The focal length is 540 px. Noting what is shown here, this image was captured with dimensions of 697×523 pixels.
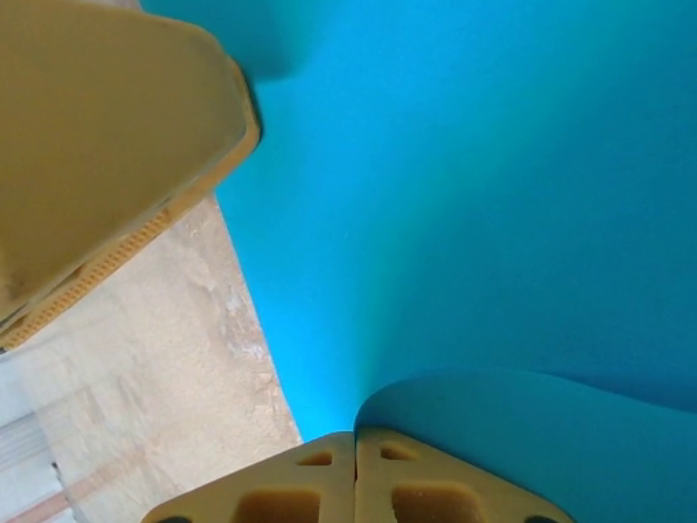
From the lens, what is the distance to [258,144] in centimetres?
8.9

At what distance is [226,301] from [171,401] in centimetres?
7.7

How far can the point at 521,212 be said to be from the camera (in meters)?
0.057

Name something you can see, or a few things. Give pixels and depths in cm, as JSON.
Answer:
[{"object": "sheet", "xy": [510, 167], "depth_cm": 5.6}]

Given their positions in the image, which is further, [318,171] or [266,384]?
[266,384]

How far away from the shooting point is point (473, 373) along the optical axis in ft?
0.231

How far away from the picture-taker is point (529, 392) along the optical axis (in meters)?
0.065

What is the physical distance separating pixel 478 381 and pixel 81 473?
47.4 cm

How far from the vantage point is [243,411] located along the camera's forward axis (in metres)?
0.137

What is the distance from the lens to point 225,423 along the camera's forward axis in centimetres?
15.0

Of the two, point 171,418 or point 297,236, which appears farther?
point 171,418

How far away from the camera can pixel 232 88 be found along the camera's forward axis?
0.242 ft

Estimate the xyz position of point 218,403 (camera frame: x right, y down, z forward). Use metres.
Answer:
(-0.036, 0.039, 0.148)

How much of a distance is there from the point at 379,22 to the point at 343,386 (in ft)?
0.195

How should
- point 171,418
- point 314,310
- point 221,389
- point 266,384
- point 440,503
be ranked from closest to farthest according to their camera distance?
point 440,503, point 314,310, point 266,384, point 221,389, point 171,418

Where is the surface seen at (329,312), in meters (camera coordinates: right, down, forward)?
(-0.003, 0.009, 0.090)

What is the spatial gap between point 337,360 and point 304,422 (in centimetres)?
2.5

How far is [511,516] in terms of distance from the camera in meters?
0.064
